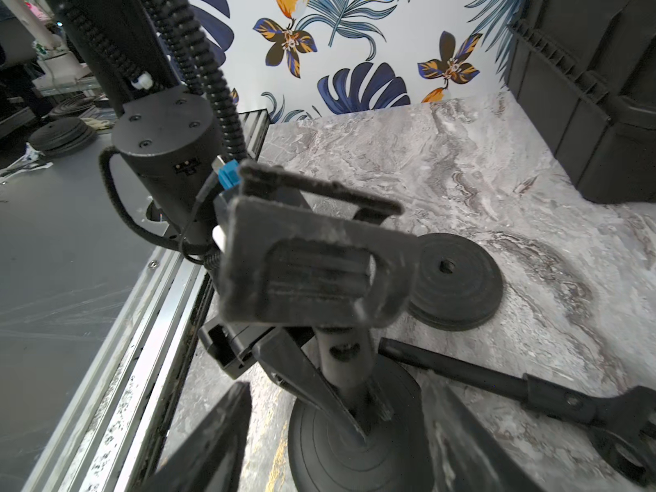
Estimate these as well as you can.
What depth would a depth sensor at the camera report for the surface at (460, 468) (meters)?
Looks like 0.071 m.
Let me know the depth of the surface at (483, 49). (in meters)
Depth: 0.569 m.
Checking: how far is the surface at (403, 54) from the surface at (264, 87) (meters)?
That's roughly 0.312 m.
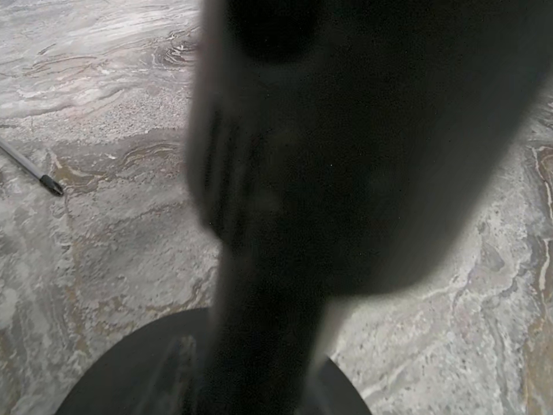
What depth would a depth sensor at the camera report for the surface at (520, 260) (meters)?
Looks like 0.216 m.
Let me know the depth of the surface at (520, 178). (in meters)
Depth: 0.261 m.
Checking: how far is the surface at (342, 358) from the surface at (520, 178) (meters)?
That's roughly 0.172 m.
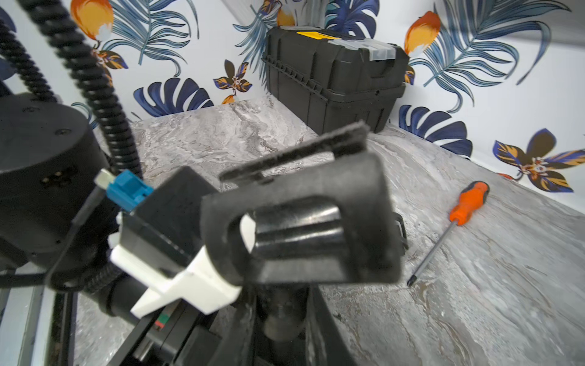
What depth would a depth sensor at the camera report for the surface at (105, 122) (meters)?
Looks like 0.082 m.
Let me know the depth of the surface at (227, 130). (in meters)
Depth: 0.499 m.
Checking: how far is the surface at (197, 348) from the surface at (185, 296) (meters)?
That's roughly 0.047 m.
